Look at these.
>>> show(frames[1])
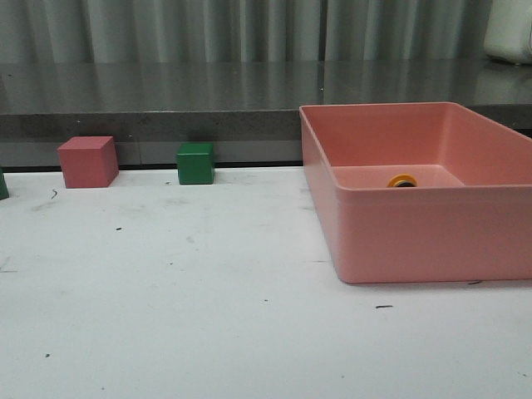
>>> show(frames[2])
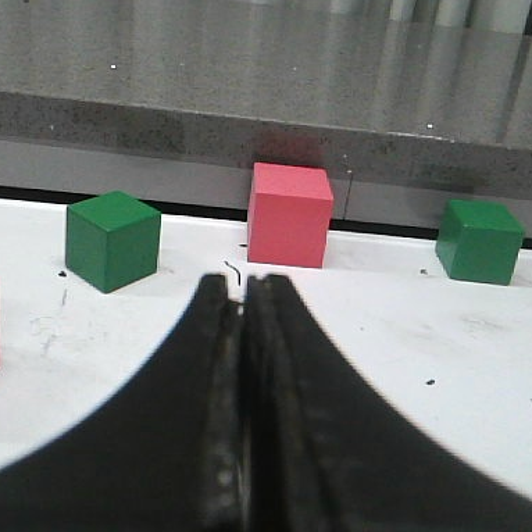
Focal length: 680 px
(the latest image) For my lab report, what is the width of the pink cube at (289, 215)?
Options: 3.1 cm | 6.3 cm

6.3 cm

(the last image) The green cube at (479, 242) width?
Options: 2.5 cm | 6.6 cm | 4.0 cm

6.6 cm

